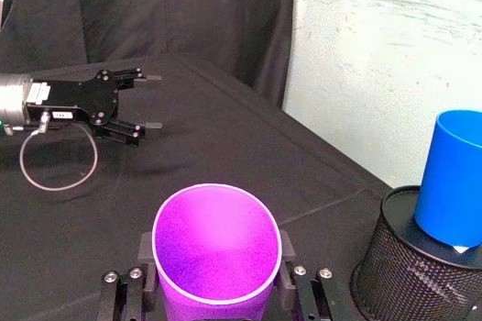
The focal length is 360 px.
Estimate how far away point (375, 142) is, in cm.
78.5
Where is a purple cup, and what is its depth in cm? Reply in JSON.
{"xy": [216, 236], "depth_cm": 17.1}
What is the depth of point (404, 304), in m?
0.27
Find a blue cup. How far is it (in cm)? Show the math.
Position in the image: (448, 211)
Endpoints: (448, 111), (448, 243)
Size in pixels = 243 - 111 = 132 px
Physical size ≈ 9.2 cm
Depth = focal length * physical size / size in pixels = 360 * 9.2 / 132 = 25.1 cm
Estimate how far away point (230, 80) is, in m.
0.74
